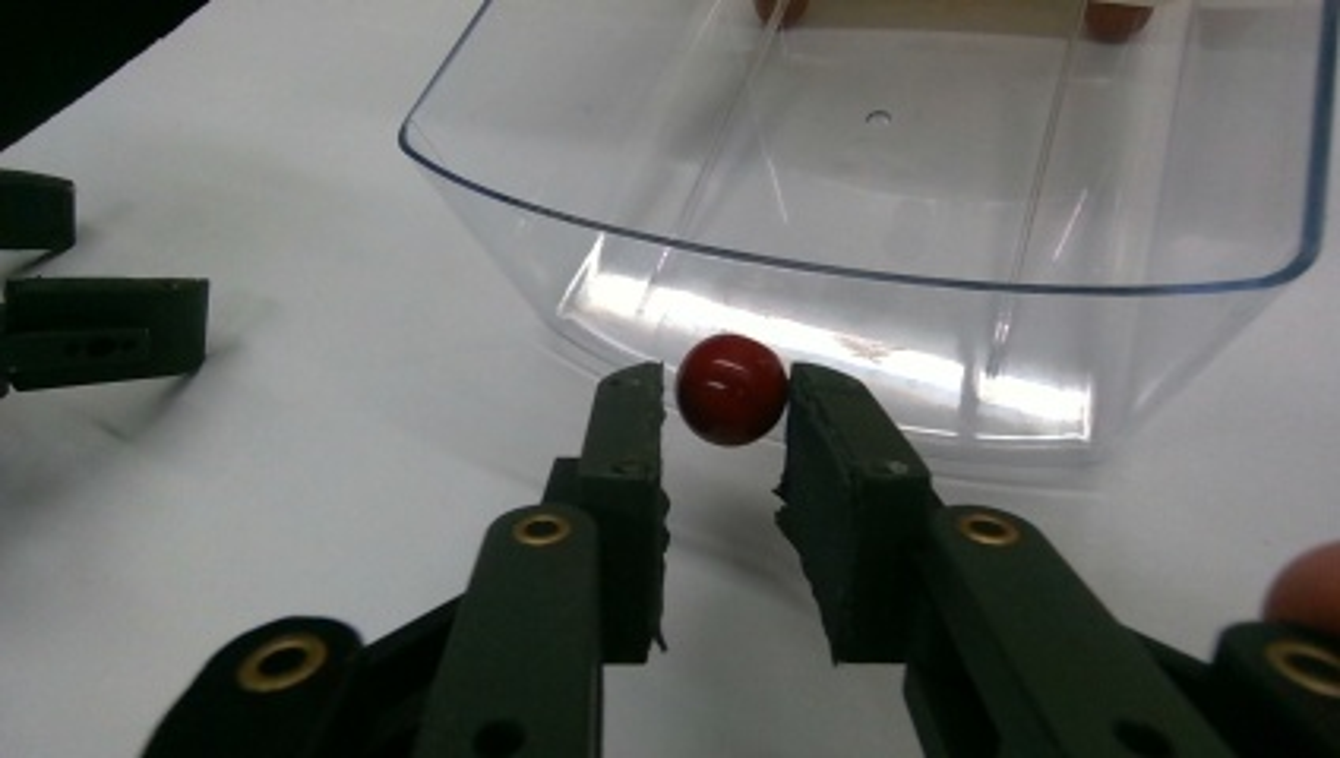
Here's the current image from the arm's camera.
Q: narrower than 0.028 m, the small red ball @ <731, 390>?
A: yes
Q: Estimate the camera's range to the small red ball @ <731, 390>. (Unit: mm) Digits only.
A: 89
